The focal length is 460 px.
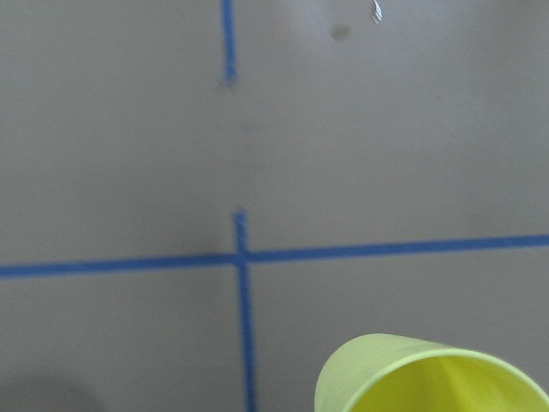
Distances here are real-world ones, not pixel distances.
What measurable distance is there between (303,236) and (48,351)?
0.24m

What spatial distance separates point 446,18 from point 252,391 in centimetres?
39.8

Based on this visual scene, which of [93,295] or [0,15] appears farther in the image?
[0,15]

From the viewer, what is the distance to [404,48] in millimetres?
452

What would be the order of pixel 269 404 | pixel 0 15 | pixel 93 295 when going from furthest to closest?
pixel 0 15
pixel 93 295
pixel 269 404

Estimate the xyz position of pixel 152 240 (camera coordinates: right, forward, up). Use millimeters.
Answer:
(-111, 425, -32)

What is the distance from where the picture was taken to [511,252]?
0.41 m

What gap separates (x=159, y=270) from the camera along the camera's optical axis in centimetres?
41.9

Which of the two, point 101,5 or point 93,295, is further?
point 101,5

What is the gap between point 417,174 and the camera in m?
0.43

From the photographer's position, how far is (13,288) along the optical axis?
1.386ft

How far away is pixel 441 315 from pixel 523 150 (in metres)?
0.17

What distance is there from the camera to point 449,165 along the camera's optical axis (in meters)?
0.43

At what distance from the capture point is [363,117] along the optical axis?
440 millimetres

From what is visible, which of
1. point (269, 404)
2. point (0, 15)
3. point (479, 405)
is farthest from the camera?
point (0, 15)

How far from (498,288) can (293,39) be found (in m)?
0.30

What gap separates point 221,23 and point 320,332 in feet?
1.03

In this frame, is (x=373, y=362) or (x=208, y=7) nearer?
(x=373, y=362)

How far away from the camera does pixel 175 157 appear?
0.44 meters

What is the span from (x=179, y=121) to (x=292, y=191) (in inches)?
5.08

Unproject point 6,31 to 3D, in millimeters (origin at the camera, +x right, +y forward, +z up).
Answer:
(-271, 476, 177)

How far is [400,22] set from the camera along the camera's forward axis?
0.46 m

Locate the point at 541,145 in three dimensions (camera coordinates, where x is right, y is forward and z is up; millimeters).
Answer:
(250, 426, 57)
